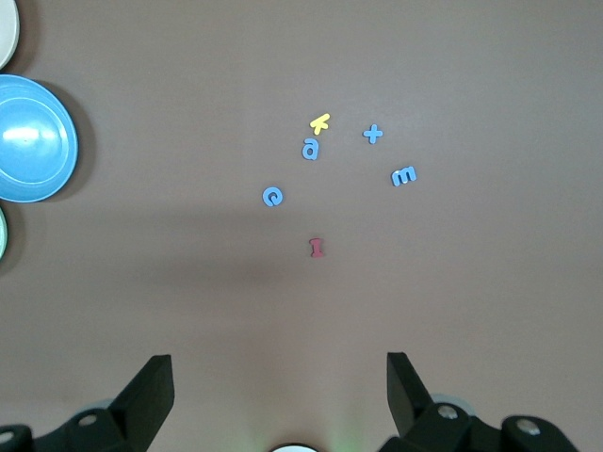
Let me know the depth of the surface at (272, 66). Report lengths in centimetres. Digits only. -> 57.0
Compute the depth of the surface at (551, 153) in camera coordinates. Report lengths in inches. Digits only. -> 23.0
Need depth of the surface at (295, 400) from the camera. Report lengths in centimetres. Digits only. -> 68.1
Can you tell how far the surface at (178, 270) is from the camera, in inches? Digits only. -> 25.1
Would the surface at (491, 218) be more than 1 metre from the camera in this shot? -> nope
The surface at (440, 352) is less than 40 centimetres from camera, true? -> nope
